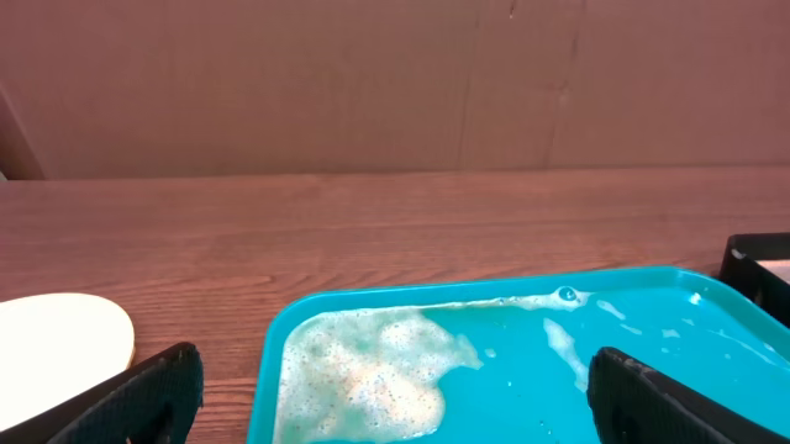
depth of the tray near (659, 312)
(Unit: inches) Just the number.
Answer:
13.9
Estimate how far the tray near (659, 312) sits to the left or right of the gripper tips. (Unit: inches) Just the number. Use signs: + is left.
Answer:
-9.2
